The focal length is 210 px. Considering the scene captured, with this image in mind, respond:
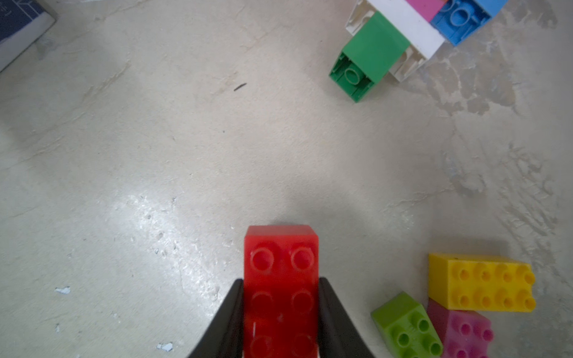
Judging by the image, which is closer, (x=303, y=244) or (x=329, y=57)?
(x=303, y=244)

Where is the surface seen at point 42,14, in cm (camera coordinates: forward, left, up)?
(14.3, 17.6, 11.1)

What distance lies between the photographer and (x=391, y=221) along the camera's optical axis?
0.170 metres

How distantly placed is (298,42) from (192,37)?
85mm

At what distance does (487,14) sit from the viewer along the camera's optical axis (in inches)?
6.16

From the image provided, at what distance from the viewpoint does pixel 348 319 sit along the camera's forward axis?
7.2cm

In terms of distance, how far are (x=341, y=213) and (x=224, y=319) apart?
0.117m

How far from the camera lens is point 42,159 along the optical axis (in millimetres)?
146

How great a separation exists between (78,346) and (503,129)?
0.366 meters

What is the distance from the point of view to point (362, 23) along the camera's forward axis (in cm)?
16.2

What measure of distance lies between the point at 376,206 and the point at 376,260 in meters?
0.039

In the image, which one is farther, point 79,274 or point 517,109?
point 517,109

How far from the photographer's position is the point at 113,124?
0.152m

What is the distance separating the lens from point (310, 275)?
8.9 centimetres

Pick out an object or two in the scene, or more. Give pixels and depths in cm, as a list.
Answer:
- pink brick (463, 334): 14.6 cm
- lime brick (406, 328): 14.6 cm

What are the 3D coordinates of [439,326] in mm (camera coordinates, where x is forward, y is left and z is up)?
(155, -111, -100)

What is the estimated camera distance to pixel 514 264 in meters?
0.155
